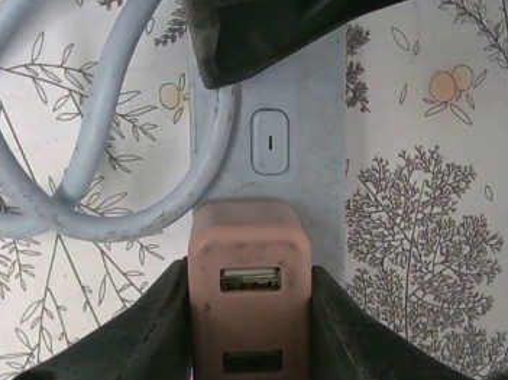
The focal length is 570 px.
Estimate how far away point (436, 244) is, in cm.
20.1
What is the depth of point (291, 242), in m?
0.122
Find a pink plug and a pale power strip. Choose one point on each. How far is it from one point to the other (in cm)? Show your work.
Pink plug: at (252, 335), depth ~ 12.1 cm
Pale power strip: at (290, 171), depth ~ 16.1 cm
Gap in the image plane ~ 3.9 cm
Depth gap = 16.1 - 12.1 = 4.0 cm
Straight-line distance = sqrt(gap in the image plane**2 + depth gap**2) = sqrt(3.9**2 + 4.0**2) = 5.6 cm
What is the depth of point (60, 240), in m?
0.183
